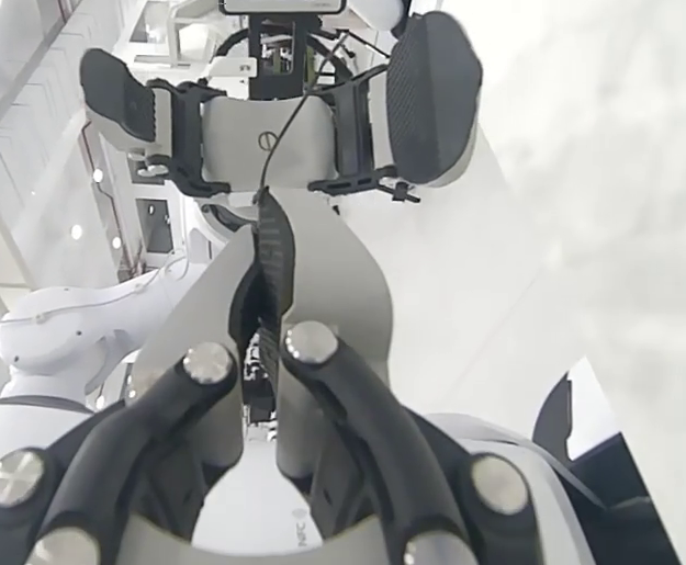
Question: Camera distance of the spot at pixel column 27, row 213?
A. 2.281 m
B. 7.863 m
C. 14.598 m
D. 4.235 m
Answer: D

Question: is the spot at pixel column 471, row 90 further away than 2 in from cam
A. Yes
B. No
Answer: A

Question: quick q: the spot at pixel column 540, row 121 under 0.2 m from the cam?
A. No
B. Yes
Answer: A

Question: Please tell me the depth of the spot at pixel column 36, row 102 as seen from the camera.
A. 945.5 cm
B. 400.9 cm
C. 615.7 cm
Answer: B

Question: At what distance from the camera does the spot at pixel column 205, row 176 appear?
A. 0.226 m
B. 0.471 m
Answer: A

